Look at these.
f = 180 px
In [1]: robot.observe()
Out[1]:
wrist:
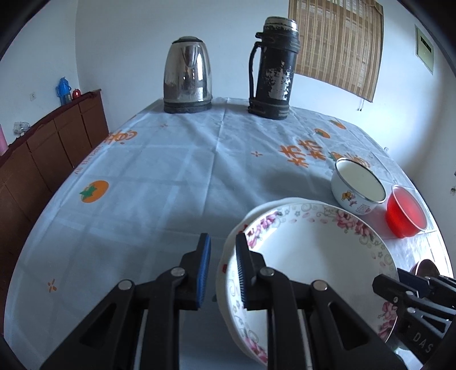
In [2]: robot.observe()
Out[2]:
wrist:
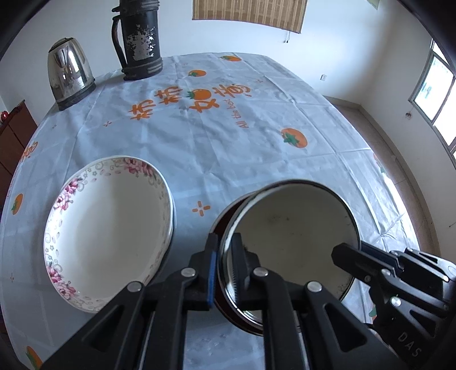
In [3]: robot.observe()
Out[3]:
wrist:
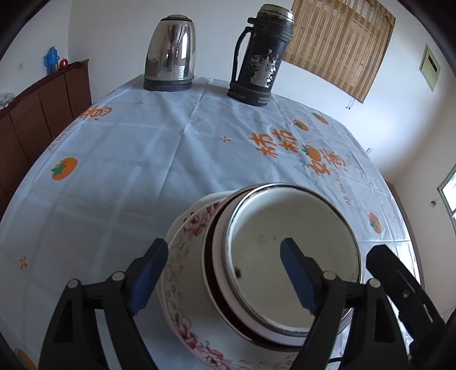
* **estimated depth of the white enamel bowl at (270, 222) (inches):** 5.6
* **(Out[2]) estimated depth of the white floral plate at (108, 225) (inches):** 6.9
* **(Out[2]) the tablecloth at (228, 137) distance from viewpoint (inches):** 10.8
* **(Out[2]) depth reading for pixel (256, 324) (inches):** 3.6
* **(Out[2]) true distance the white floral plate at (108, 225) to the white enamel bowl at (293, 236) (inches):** 8.0
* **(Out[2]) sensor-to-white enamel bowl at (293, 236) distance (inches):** 5.6
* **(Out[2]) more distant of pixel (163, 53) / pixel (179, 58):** pixel (163, 53)
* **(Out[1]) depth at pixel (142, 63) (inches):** 52.9
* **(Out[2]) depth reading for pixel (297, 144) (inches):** 11.1
